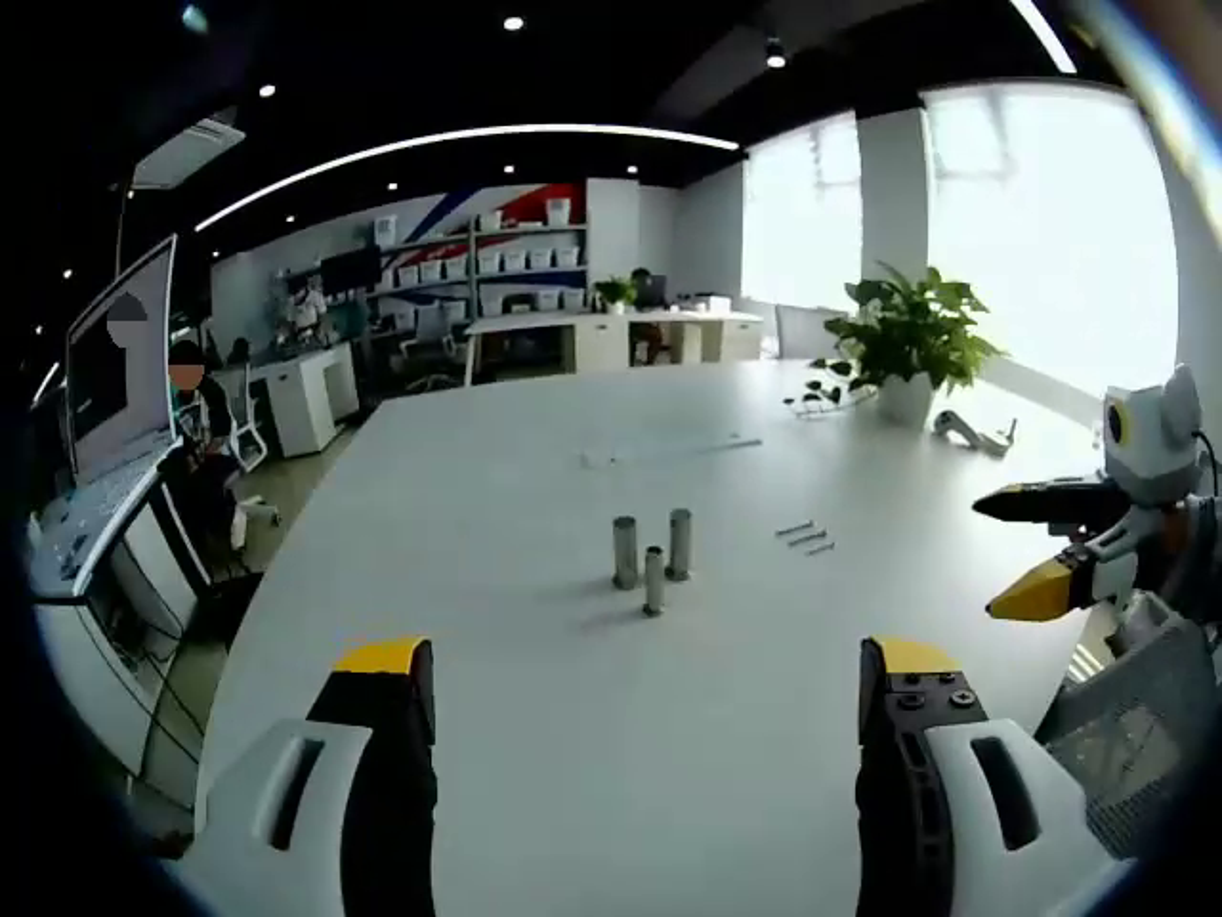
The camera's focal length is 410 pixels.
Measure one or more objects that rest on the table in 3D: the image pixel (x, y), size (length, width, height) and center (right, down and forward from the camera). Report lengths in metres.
- metal cylinder: [653, 556], [0.013, 0.008, 0.059], [0.033, 0.099, 0.303] m

